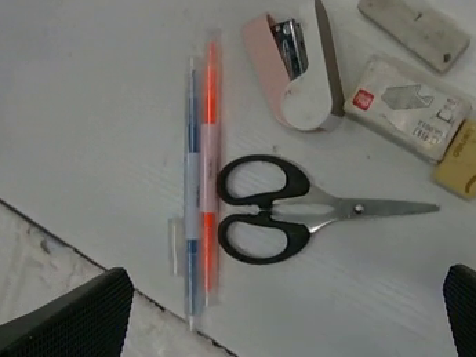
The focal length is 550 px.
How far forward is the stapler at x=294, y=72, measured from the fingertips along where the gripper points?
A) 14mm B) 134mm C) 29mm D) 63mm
B) 134mm
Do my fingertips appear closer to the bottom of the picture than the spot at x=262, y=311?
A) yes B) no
B) no
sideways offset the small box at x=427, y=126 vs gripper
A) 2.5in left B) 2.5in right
B) 2.5in right
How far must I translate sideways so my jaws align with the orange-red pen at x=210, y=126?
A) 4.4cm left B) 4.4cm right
A) 4.4cm left
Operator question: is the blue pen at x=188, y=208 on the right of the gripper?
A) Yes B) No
B) No
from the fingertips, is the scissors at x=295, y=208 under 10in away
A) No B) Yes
B) Yes
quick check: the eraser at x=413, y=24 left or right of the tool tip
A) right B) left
A) right
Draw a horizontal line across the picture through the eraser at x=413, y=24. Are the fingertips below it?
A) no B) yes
B) yes
